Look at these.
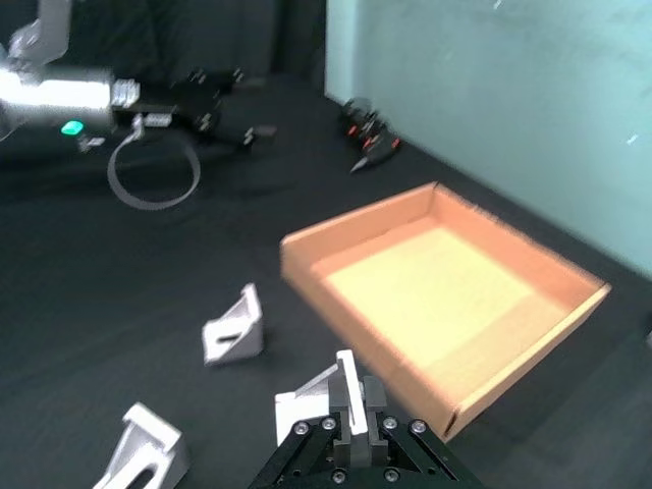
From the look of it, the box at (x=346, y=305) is 30.0 centimeters from the camera.
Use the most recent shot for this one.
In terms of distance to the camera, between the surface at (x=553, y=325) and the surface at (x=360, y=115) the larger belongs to the surface at (x=360, y=115).
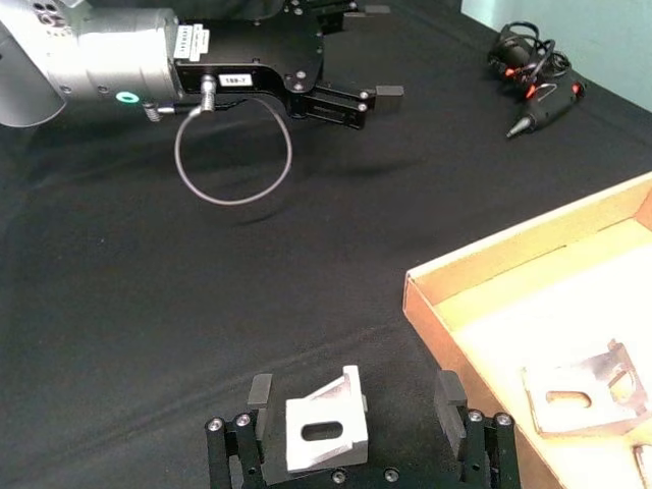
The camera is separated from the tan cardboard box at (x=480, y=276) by 26.0 centimeters.
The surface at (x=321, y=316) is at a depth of 26.1 centimeters.
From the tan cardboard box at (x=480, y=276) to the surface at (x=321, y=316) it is 10.7 centimeters.
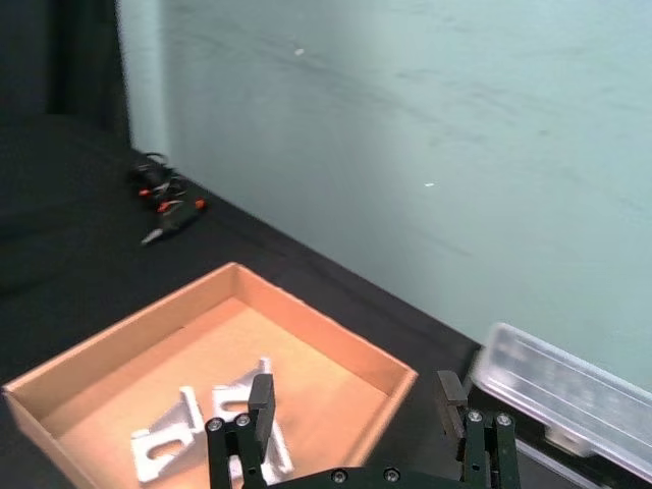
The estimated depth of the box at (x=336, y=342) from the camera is 35.9 centimeters.
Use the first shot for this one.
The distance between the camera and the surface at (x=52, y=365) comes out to 28.5 centimeters.
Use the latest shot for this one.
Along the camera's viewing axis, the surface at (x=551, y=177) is 57.4 centimeters out.
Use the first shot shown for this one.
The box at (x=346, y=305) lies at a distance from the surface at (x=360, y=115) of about 39.3 centimeters.
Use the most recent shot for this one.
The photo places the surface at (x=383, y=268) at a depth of 80.8 centimeters.
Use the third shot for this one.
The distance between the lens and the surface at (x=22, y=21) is 67.3 centimeters.
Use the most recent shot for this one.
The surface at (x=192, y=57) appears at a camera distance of 92.6 centimeters.
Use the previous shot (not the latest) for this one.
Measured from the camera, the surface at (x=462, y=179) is 34.5 centimeters away.
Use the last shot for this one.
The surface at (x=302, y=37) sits 73.7 centimeters from the camera.
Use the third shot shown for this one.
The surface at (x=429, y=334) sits 42.6 centimeters from the camera.
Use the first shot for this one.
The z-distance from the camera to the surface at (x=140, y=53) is 79.1 centimeters.
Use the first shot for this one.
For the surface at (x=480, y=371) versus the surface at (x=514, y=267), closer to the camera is the surface at (x=480, y=371).
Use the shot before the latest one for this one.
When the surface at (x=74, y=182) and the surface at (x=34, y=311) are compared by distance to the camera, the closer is the surface at (x=34, y=311).
